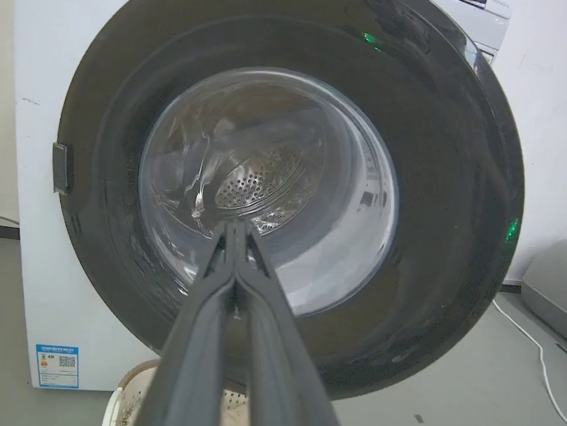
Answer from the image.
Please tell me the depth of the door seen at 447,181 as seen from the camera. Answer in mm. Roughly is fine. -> 330
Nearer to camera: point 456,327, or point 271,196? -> point 456,327
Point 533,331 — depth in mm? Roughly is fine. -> 1292
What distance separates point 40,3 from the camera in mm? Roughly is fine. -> 308
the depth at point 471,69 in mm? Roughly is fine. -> 276
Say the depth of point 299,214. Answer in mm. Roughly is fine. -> 527
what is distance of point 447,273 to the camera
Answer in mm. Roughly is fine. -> 351
